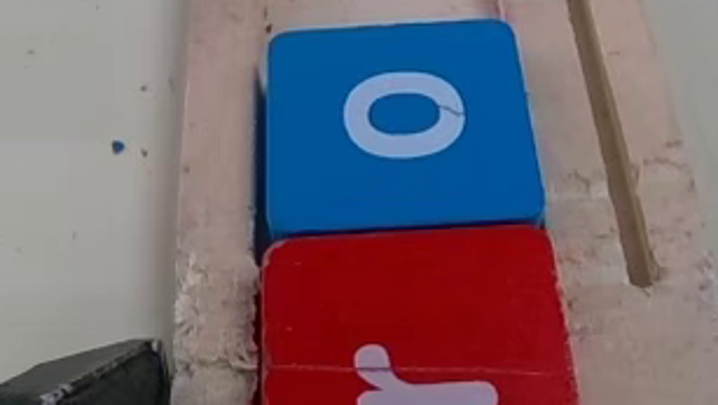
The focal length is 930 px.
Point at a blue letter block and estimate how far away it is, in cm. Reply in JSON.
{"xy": [398, 122], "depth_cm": 10.6}
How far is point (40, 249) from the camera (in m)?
0.115
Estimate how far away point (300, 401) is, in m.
0.090
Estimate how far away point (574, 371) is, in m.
0.096
